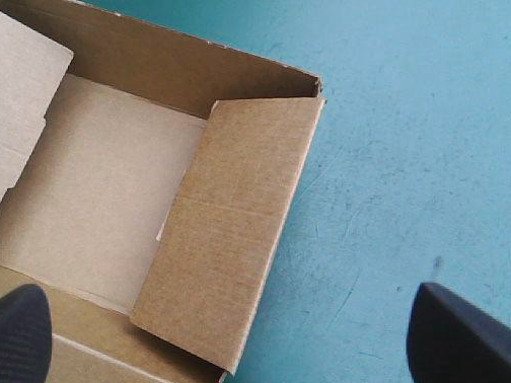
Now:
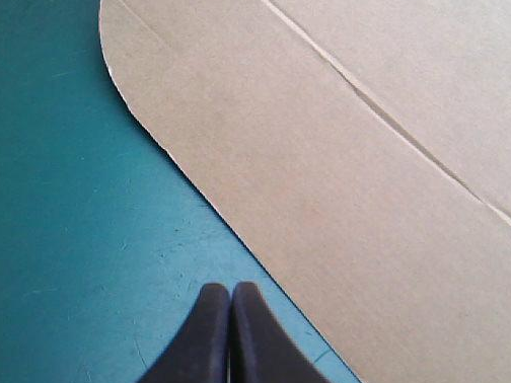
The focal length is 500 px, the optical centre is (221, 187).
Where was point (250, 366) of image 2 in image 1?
on the gripper
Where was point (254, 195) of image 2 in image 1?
out of view
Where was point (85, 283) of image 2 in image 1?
out of view
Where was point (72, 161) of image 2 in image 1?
out of view
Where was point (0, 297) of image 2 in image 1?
out of view
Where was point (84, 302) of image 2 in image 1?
out of view
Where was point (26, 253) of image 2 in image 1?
out of view
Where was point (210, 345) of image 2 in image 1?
on the gripper
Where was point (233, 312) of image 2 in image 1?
on the gripper
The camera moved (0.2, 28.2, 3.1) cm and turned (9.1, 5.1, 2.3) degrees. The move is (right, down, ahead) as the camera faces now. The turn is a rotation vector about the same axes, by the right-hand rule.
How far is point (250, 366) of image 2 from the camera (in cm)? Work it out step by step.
Match in image 1: it moves with the camera, so can't triangulate
Depth by eye ~ 8.2 cm
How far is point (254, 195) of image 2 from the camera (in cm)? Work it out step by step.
Match in image 1: out of view, so can't triangulate
Depth by eye ~ 27.3 cm
